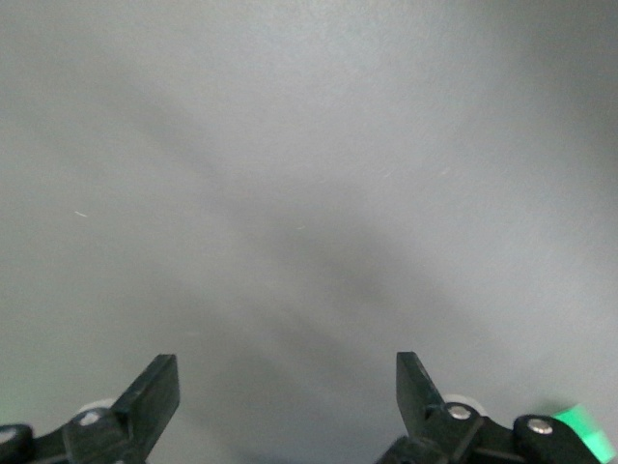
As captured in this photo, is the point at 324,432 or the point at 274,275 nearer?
the point at 274,275

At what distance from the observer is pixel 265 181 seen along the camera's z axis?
0.330m

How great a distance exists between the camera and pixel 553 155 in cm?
30.9

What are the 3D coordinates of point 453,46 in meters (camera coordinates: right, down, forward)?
(0.110, -0.148, 0.290)

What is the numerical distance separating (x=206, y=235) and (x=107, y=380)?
207 millimetres

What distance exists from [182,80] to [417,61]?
19.3cm

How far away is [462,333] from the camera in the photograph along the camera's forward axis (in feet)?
1.187

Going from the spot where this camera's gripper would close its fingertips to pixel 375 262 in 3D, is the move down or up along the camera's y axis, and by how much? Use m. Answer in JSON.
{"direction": "up", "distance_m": 0.038}

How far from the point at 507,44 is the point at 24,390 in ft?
1.913

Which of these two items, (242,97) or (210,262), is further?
(210,262)

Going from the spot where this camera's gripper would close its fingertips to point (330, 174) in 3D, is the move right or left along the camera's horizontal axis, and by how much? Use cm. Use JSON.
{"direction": "right", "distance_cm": 2.7}

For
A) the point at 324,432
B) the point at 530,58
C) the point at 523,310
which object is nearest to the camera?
the point at 530,58

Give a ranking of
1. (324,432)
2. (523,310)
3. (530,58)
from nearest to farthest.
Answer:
(530,58)
(523,310)
(324,432)

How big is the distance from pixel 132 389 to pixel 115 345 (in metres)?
0.313

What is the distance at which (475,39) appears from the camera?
287 millimetres

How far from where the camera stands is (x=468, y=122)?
30.6 centimetres

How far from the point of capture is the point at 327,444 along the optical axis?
16.16 inches

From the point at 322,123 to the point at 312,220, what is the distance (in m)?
0.085

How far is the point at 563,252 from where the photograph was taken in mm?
333

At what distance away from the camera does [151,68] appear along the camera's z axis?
0.309 meters

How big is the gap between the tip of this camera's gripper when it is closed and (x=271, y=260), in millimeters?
193

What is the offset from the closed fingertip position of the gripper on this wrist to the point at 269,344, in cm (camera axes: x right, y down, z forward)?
(-3.2, 4.7, 21.3)

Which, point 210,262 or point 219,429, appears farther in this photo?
point 219,429

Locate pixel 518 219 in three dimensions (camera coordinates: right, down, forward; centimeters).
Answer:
(18.1, -1.4, 32.7)

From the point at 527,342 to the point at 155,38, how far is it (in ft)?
1.419

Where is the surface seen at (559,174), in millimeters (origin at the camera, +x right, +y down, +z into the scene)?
(209, -52, 313)

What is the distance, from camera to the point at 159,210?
34.4cm
